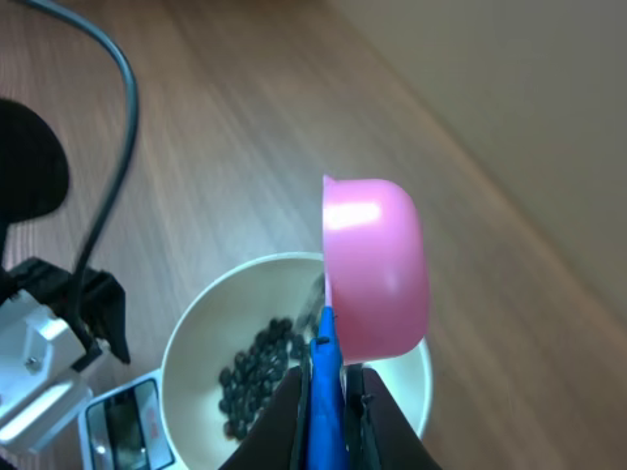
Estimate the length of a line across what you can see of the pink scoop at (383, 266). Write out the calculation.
Real size ≈ 3.3 cm
Edges: (326, 271), (425, 264)
Size in pixels = √((425 - 326)² + (271 - 264)²) = 99 px
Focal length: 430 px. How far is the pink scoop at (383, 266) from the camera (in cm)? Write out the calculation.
Distance from the camera = focal length × real size / size in pixels = 430 × 3.3 / 99 = 14.3 cm
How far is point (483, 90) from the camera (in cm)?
49.2
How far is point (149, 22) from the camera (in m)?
0.692
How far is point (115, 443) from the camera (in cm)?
30.9
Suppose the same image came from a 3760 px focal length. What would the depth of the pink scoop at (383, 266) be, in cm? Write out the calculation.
Distance from the camera = focal length × real size / size in pixels = 3760 × 3.3 / 99 = 125.3 cm
